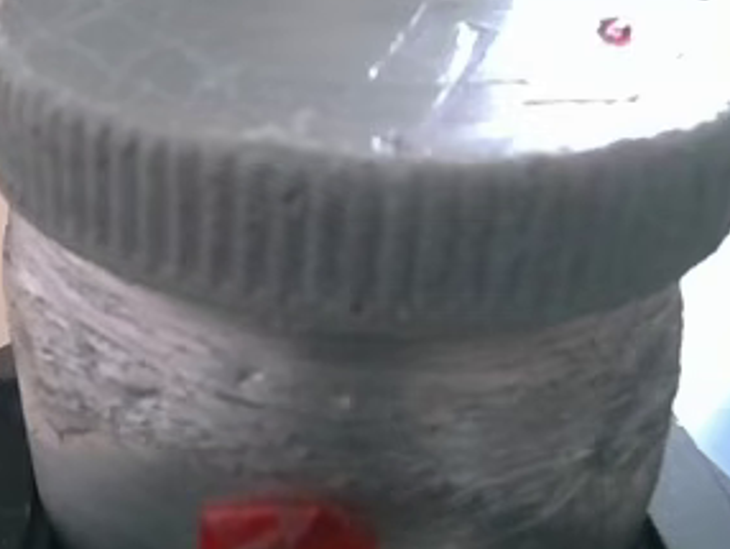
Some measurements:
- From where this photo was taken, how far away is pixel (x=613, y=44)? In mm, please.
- Estimated at 67 millimetres.
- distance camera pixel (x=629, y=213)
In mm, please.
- It's roughly 57 millimetres from the lens.
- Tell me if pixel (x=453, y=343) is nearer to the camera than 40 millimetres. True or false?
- false
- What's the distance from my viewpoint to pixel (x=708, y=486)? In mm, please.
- 75 millimetres from the camera.
